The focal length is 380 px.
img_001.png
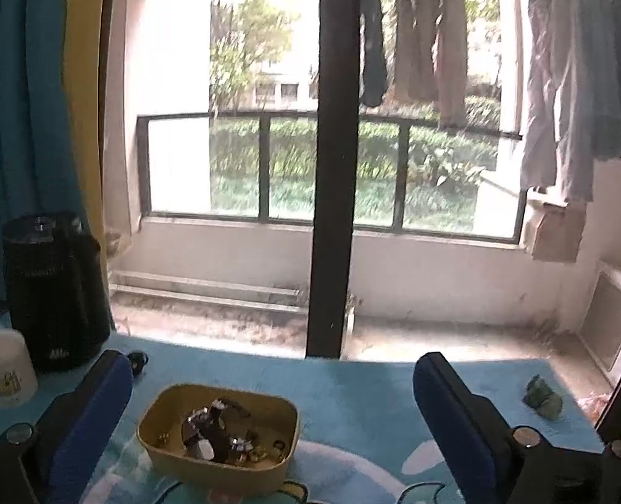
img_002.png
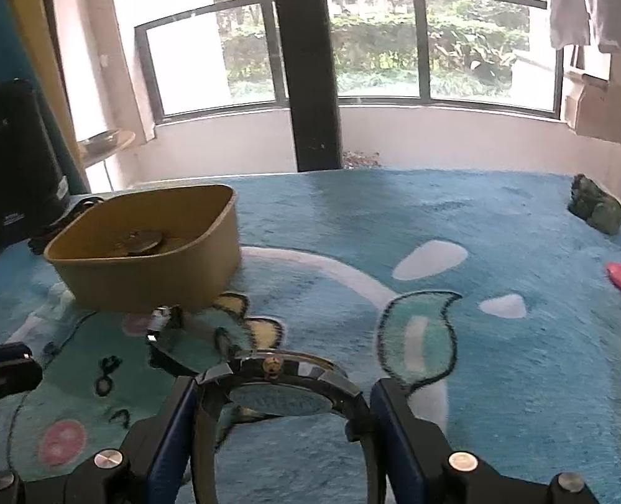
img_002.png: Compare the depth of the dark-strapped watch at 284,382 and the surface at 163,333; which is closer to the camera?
The dark-strapped watch at 284,382
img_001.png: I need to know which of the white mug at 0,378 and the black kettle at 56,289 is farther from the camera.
The black kettle
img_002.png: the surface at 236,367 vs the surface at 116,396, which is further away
The surface at 116,396
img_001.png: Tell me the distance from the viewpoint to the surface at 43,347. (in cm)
Approximately 42.4 centimetres
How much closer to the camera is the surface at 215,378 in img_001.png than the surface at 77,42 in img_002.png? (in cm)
97.7 centimetres
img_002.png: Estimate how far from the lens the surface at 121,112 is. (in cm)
Approximately 184.0 centimetres
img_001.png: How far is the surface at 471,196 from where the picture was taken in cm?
Approximately 190.5 centimetres
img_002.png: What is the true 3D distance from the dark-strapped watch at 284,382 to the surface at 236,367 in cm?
Approximately 1.4 centimetres
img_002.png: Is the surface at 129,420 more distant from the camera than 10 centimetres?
Yep
